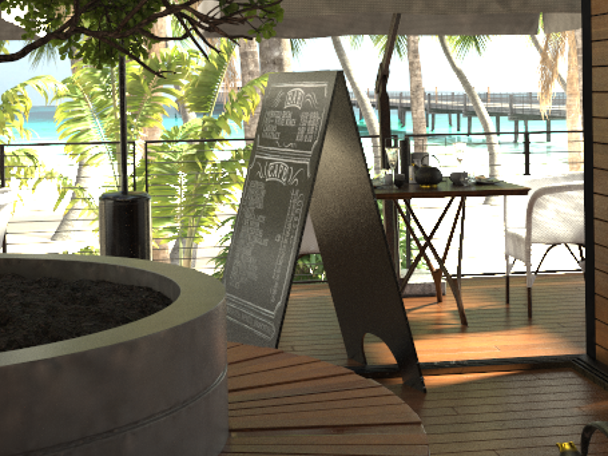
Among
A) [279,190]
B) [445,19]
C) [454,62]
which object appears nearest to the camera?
[279,190]

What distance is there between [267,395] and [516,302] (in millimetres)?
4300

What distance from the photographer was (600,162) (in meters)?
5.40

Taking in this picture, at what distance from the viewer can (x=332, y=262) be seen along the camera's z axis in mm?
5660

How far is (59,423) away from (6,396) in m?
0.12

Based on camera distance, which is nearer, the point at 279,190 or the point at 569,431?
the point at 569,431

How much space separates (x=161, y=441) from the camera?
2.39 meters

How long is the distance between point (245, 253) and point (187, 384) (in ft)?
9.57

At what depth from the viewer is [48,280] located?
3.27 m

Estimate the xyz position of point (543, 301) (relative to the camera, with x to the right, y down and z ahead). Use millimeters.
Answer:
(1450, 441, 7230)

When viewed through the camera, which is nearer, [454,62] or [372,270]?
[372,270]

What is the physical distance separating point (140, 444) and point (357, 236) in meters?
3.02

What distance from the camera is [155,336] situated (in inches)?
92.7

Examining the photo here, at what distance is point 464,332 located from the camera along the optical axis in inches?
252

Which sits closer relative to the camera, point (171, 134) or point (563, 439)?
point (563, 439)

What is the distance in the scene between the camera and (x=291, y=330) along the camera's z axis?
21.4ft

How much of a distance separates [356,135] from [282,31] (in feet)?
10.2

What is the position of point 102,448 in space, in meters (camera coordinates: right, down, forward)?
(-0.37, 0.40, 2.25)

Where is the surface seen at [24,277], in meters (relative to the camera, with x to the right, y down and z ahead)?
(-0.80, 0.14, 3.43)

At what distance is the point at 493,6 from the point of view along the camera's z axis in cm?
565

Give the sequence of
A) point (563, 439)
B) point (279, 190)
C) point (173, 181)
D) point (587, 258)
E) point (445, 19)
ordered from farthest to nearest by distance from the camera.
1. point (173, 181)
2. point (445, 19)
3. point (587, 258)
4. point (279, 190)
5. point (563, 439)

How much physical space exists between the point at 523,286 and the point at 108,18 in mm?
4973

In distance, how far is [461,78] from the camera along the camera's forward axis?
3733cm
